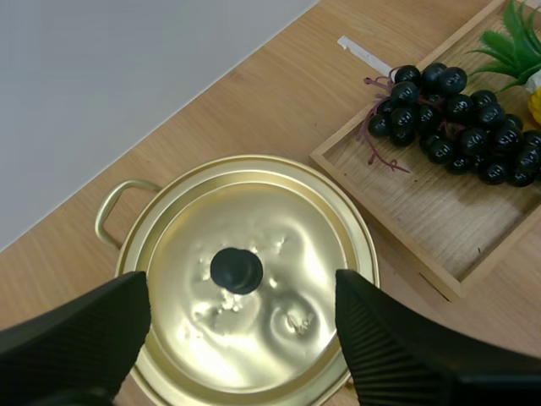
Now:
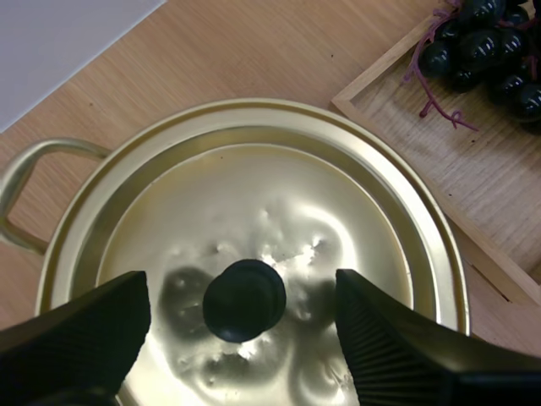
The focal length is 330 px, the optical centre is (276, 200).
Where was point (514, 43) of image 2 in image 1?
[429, 114]
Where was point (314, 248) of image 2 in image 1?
[282, 244]
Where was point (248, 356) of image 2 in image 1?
[239, 310]
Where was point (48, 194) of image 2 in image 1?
[116, 223]
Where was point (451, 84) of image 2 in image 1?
[394, 141]
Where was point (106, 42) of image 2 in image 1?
[161, 120]
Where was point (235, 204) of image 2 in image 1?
[235, 218]
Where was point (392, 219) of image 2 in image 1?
[335, 227]
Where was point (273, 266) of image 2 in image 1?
[256, 253]
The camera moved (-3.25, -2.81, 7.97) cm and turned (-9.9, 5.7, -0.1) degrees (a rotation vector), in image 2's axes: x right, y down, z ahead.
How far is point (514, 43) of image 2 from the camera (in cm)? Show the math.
In image 1: (429, 114)
Lens distortion: small
Corrected for the turn = (429, 114) rotated by (9.9, -5.7, 0.1) degrees = (399, 55)
Shift in x = 399 - 514 = -115 px
Pixels from centre = 399 - 276 = 123 px
Depth = (focal length * move right - pixels from centre * move ahead) / shift = (330 * (-3.25) - 123 * 7.97) / (-115) = (-1072.5 - 980.31) / (-115) = -2052.81 / (-115) = 17.9 cm
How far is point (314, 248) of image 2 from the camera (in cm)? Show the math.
In image 1: (282, 244)
Lens distortion: small
Corrected for the turn = (282, 244) rotated by (9.9, -5.7, 0.1) degrees = (249, 187)
Shift in x = 249 - 314 = -65 px
Pixels from centre = 249 - 276 = -27 px
Depth = (focal length * move right - pixels from centre * move ahead) / shift = (330 * (-3.25) - (-27) * 7.97) / (-65) = (-1072.5 - (-215.19)) / (-65) = -857.31 / (-65) = 13.2 cm
